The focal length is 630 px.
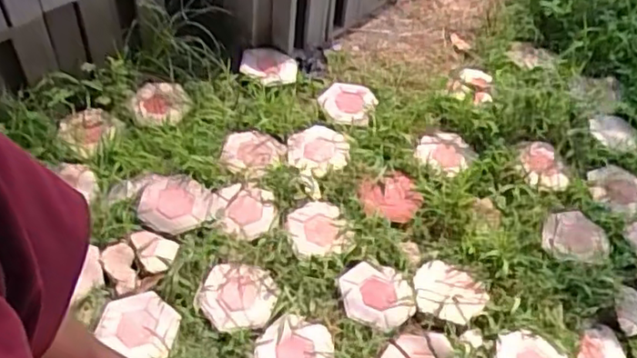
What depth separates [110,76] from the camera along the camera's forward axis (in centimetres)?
193.4

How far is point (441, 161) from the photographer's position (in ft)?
6.563

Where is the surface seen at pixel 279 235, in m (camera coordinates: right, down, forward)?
(-0.108, 0.159, 1.756)

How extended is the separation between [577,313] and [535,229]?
0.258 metres

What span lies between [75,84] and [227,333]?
0.887m

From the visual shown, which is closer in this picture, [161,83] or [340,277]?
[340,277]

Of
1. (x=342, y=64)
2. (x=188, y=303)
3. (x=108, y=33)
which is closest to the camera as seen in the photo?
(x=188, y=303)

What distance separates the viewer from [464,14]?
2.567 meters

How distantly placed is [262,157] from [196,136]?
209 mm

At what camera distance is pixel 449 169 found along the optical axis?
196.3 cm

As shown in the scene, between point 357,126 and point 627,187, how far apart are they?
2.826 ft

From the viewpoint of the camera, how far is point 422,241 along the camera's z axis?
1.800 m

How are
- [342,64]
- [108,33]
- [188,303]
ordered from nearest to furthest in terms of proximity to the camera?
1. [188,303]
2. [108,33]
3. [342,64]

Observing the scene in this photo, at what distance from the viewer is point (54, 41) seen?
178.2 cm

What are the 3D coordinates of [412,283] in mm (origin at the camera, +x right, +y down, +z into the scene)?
(259, 287, 1729)

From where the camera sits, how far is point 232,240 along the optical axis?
1.740 metres

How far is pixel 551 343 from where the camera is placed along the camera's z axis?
5.383ft

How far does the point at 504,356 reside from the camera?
5.314ft

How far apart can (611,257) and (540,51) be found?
2.863ft

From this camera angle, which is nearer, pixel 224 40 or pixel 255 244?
pixel 255 244

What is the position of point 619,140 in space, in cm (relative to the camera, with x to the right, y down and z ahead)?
(100.8, -13.0, 210.5)

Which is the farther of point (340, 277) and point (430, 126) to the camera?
point (430, 126)

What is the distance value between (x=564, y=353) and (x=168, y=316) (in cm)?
102.7
